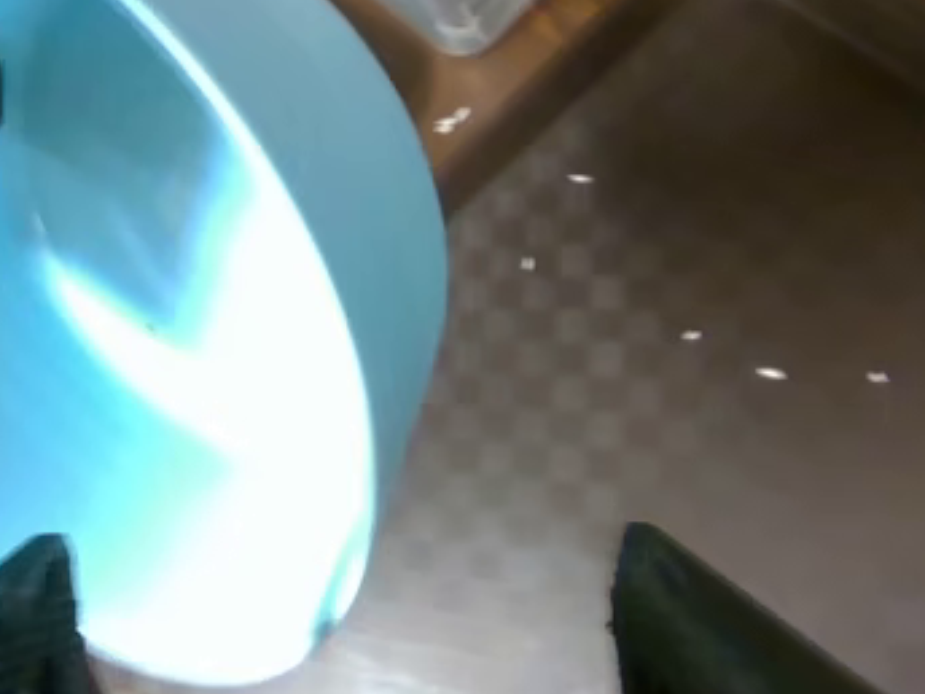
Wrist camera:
> Left or right of the claw is the light-blue cup?
Left
> If I'm looking through this camera, how far away is the light-blue cup? Round it. Write numbers in words.
Seven inches
